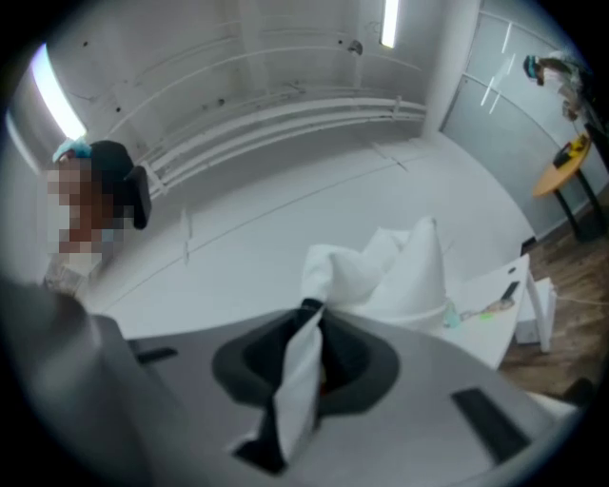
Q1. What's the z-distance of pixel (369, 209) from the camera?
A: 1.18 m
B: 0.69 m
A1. A

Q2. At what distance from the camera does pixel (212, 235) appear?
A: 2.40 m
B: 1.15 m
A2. B

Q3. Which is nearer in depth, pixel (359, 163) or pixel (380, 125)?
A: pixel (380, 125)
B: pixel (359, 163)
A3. B

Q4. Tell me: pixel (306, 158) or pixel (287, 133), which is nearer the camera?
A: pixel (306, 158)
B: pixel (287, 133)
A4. B

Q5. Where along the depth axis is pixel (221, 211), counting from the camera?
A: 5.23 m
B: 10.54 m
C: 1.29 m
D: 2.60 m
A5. C

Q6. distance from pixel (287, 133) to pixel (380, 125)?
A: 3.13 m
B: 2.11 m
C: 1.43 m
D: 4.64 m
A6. B

